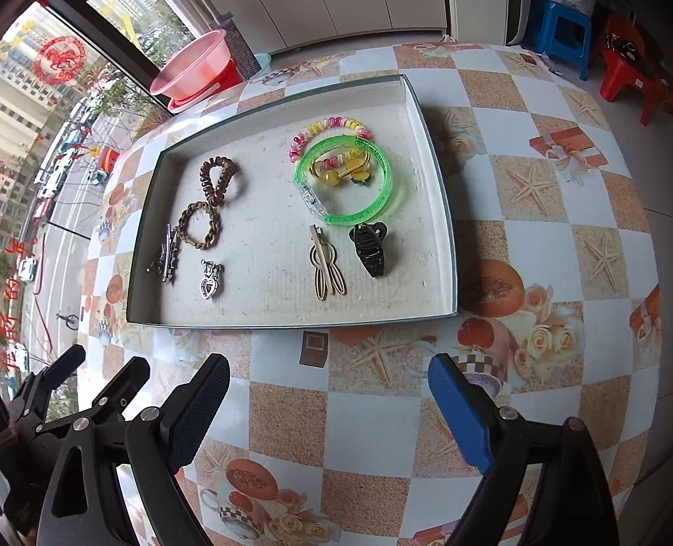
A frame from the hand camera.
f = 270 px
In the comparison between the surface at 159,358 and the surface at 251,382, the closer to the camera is the surface at 251,382.
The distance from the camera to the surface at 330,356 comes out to 19.0 centimeters.
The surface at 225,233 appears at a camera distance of 23.7 centimeters.
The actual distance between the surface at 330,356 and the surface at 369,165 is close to 15.1 centimeters.
